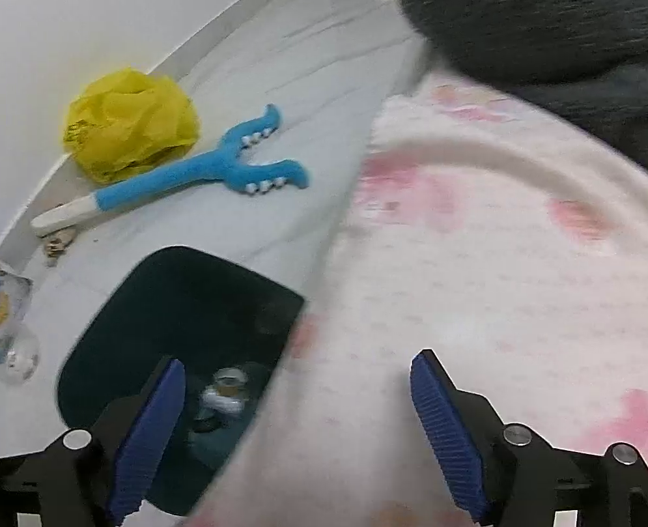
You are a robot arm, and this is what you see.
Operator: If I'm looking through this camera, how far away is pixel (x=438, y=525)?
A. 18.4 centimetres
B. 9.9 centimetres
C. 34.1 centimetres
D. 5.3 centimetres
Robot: B
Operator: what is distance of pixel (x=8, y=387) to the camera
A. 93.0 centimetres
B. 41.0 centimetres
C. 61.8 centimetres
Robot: C
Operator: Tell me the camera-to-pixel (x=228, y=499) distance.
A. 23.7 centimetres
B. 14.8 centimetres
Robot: B
